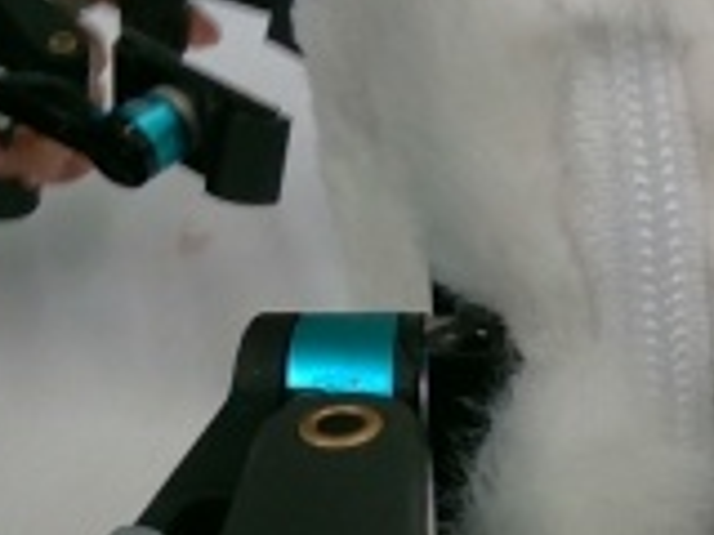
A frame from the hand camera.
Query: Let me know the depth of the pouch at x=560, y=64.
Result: 8.9 centimeters
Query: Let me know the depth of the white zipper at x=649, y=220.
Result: 8.8 centimeters
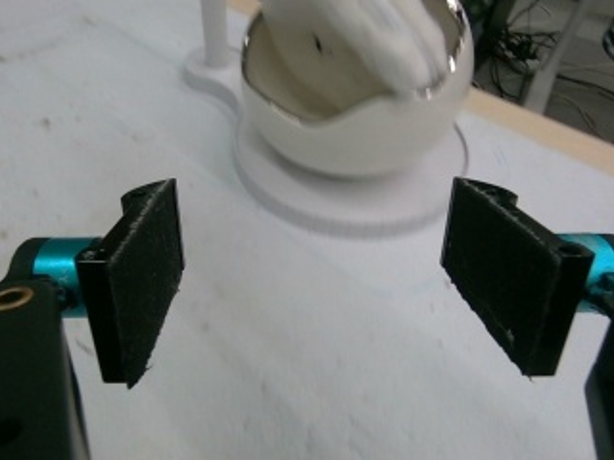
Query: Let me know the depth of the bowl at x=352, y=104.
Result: 21.8 centimeters
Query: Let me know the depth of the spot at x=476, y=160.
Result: 32.1 centimeters
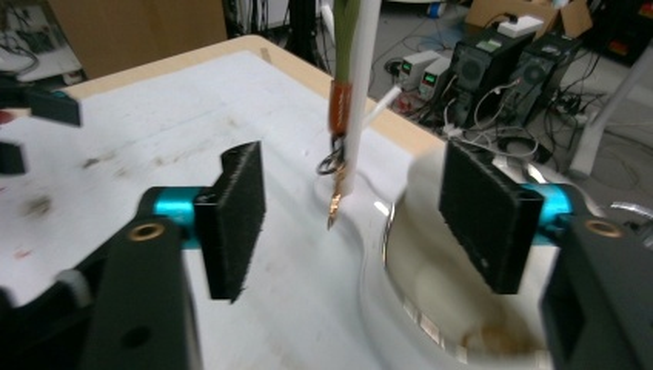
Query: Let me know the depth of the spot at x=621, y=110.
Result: 166.5 centimeters
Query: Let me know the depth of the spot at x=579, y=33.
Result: 210.7 centimeters
